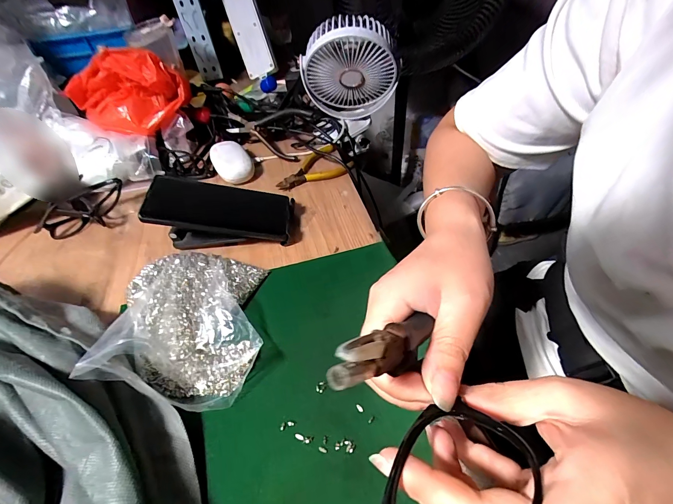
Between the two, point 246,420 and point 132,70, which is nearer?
point 246,420

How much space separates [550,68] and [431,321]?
0.214 meters

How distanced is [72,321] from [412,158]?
1316 millimetres

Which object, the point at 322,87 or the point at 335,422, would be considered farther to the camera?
the point at 322,87

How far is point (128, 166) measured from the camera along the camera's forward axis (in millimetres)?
488

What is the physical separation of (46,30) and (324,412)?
3.044 ft

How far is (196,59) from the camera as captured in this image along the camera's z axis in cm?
71.9

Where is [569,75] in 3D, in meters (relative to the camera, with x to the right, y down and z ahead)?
(0.163, -0.124, 0.227)

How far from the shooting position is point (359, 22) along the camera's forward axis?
18.55 inches

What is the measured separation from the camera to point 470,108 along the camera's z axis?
304mm

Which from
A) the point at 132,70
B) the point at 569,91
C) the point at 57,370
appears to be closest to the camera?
the point at 569,91

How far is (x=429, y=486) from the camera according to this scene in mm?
129

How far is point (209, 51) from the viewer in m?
0.701

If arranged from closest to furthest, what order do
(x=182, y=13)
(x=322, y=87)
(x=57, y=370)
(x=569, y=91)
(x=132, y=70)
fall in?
(x=569, y=91)
(x=57, y=370)
(x=132, y=70)
(x=322, y=87)
(x=182, y=13)

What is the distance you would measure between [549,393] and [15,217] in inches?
25.24

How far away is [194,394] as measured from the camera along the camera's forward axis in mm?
292

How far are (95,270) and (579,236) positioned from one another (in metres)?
0.503

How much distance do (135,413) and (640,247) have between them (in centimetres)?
36.6

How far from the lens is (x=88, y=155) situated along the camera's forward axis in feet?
1.583

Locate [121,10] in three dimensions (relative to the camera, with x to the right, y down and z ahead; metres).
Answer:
(-0.472, -0.531, 0.709)

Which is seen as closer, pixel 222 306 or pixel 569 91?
pixel 569 91

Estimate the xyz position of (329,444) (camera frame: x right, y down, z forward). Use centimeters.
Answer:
(-0.6, 15.5, 25.9)

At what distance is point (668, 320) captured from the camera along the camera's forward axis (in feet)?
0.564
